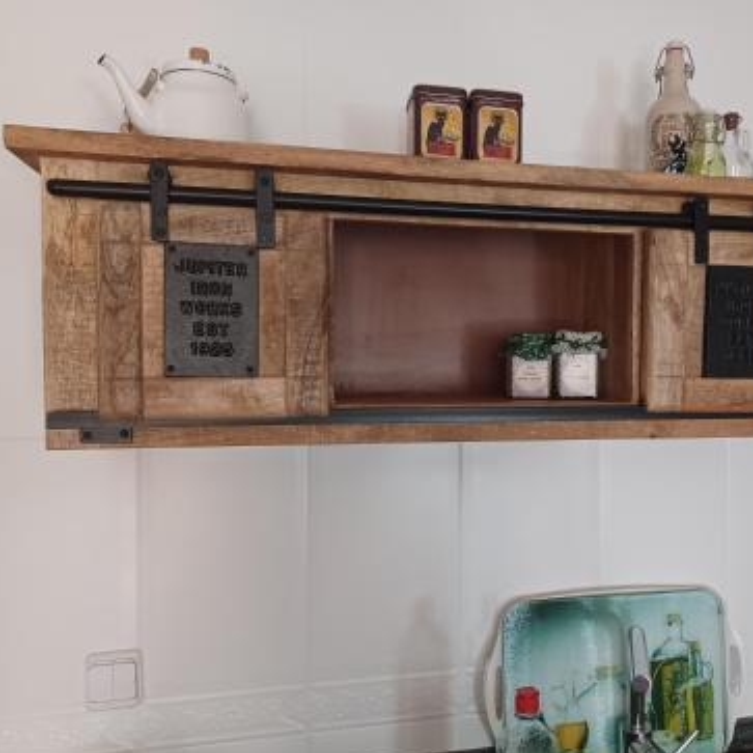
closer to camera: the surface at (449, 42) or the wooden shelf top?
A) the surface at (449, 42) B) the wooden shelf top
B)

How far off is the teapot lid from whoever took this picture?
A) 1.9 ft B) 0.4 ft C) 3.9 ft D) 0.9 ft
C)

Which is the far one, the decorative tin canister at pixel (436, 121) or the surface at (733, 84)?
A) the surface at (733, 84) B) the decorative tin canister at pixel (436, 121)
A)

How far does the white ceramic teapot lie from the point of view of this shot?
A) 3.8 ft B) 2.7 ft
A)

